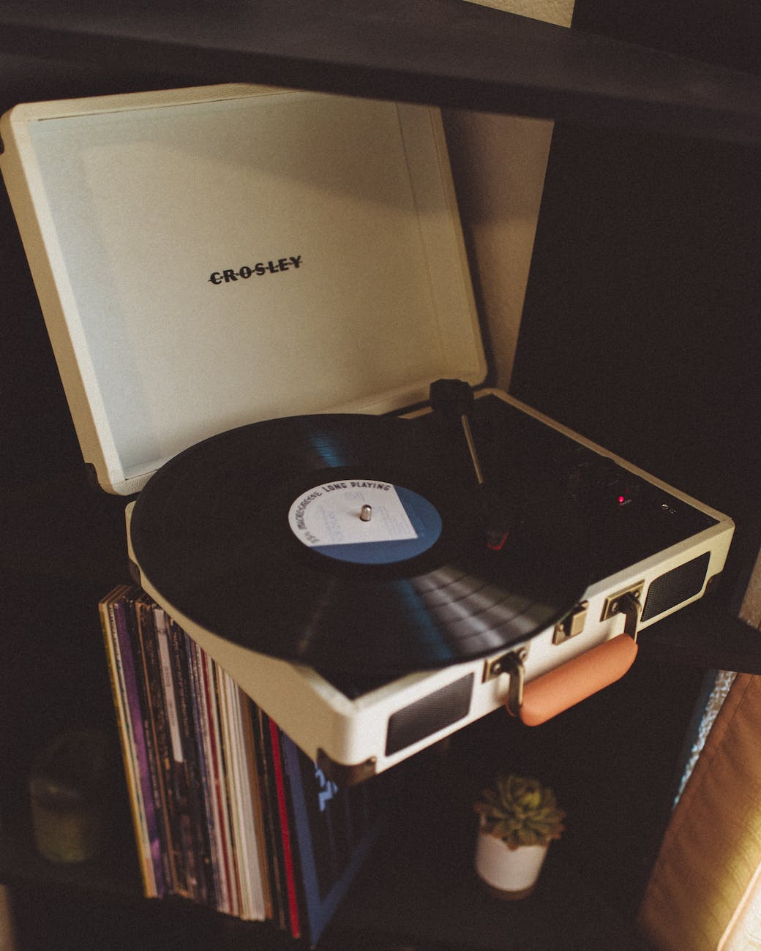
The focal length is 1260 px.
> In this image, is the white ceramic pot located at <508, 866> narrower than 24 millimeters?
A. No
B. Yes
A. No
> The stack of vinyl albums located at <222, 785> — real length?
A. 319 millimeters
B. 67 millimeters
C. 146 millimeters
A. 319 millimeters
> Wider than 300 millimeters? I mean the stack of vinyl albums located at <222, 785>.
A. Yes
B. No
B. No
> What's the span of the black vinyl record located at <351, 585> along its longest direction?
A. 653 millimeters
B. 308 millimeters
B. 308 millimeters
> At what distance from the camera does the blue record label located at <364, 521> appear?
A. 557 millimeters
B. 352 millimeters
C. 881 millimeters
C. 881 millimeters
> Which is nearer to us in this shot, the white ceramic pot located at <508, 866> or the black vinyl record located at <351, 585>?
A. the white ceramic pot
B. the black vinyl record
B. the black vinyl record
